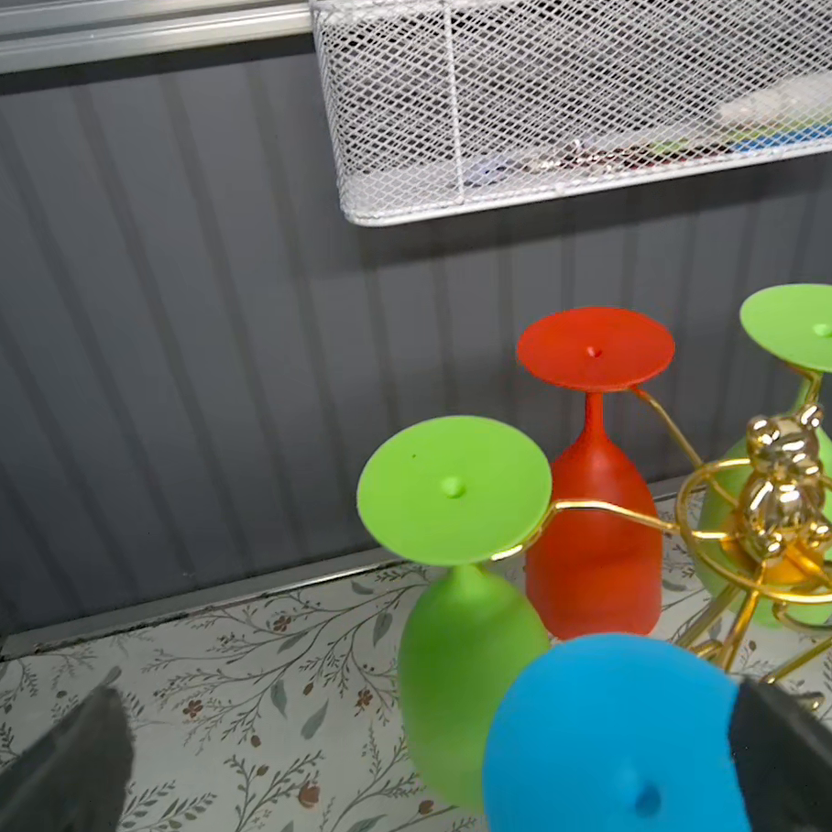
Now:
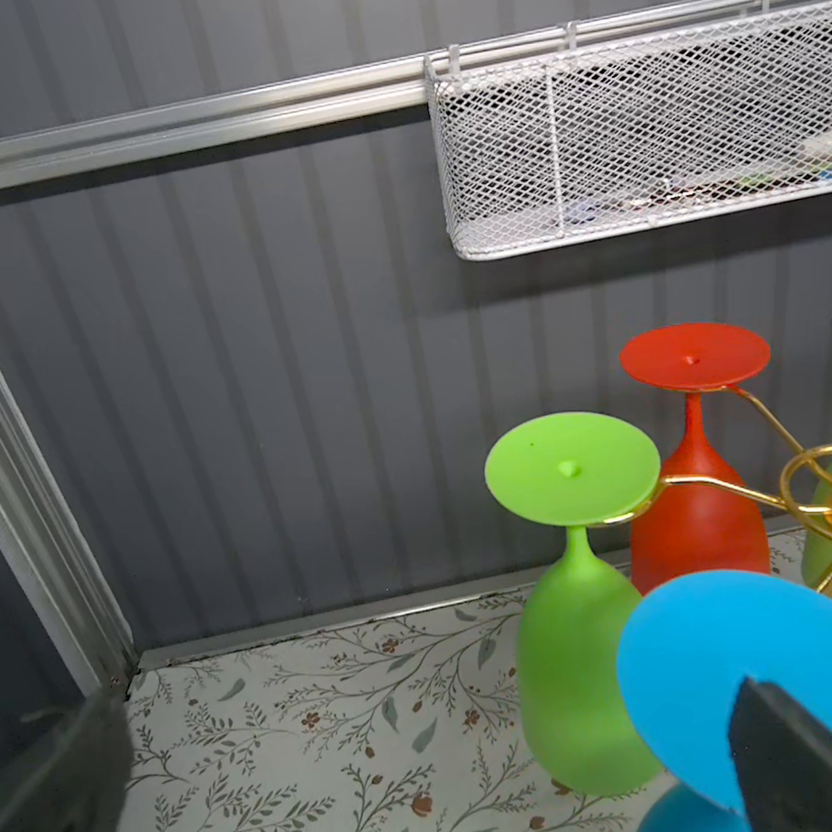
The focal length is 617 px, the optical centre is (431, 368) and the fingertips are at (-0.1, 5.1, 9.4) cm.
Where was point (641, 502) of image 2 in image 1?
[530, 533]
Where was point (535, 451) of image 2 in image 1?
[416, 463]
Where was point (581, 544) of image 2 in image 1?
[467, 570]
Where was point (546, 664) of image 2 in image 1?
[426, 689]
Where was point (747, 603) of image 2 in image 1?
[634, 676]
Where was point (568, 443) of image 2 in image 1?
[453, 455]
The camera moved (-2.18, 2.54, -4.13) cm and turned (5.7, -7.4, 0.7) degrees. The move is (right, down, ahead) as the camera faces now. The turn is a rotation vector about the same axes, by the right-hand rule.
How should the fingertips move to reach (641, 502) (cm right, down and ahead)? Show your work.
In image 1: (530, 533)
Lens distortion: small
Corrected for the turn = (530, 533) rotated by (-5.7, 7.4, -0.7) degrees = (621, 605)
Disparity in y = 605 - 502 = 103 px
Pixels from centre = 605 - 368 = 237 px
Depth = (focal length × move down - pixels from centre × move ahead) / disparity = (617 × 2.54 - 237 × (-4.13)) / 103 = (1567.18 - (-978.81)) / 103 = 2545.99 / 103 = 24.7 cm
Right of the camera ≈ 8.5 cm
Down from the camera ≈ 5.0 cm
From the fingertips = (right, down, depth) - fingertips = (8.5, 5.0, 24.7) - (-0.1, 5.1, 9.4) = (8.6, -0.1, 15.3) cm
Between the fingers? no
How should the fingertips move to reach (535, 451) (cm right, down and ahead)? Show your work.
In image 1: (416, 463)
Lens distortion: small
Corrected for the turn = (416, 463) rotated by (-5.7, 7.4, -0.7) degrees = (498, 527)
Disparity in y = 527 - 451 = 76 px
Pixels from centre = 527 - 368 = 159 px
Depth = (focal length × move down - pixels from centre × move ahead) / disparity = (617 × 2.54 - 159 × (-4.13)) / 76 = (1567.18 - (-656.67)) / 76 = 2223.85 / 76 = 29.3 cm
Right of the camera ≈ 4.9 cm
Down from the camera ≈ 3.7 cm
From the fingertips = (right, down, depth) - fingertips = (4.9, 3.7, 29.3) - (-0.1, 5.1, 9.4) = (5.0, -1.4, 19.9) cm
Between the fingers? no
